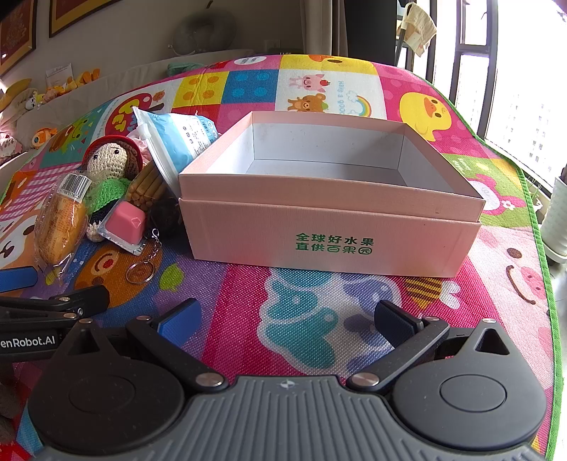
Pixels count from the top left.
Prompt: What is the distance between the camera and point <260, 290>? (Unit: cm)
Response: Roughly 16.7 cm.

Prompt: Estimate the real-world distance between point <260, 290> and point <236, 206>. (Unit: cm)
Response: Roughly 5.5 cm.

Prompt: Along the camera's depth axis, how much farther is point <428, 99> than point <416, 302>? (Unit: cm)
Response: Roughly 26.0 cm.

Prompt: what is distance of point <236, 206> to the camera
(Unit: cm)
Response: Roughly 15.3 cm.

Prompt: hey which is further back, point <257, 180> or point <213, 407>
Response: Point <257, 180>.

